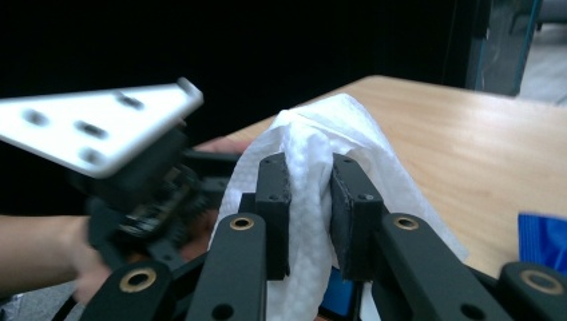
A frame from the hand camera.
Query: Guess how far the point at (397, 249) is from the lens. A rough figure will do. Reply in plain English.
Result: Somewhere near 61mm.
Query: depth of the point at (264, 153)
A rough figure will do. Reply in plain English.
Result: About 117mm.
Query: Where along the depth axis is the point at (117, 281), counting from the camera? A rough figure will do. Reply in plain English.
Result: It's roughly 55mm from the lens.
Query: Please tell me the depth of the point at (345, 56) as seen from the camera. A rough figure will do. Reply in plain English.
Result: Somewhere near 1305mm.
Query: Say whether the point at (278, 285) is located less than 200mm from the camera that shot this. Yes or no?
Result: yes
